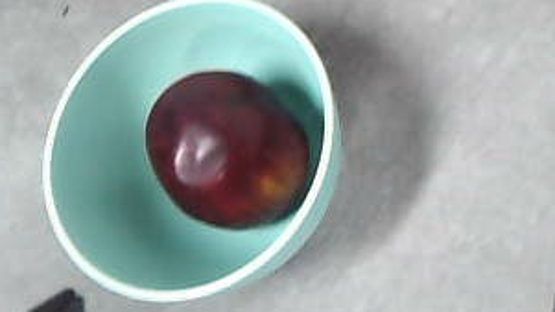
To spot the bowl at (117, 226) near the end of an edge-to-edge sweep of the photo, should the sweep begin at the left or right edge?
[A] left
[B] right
[B]
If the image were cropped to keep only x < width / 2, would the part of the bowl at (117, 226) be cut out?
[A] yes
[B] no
[B]
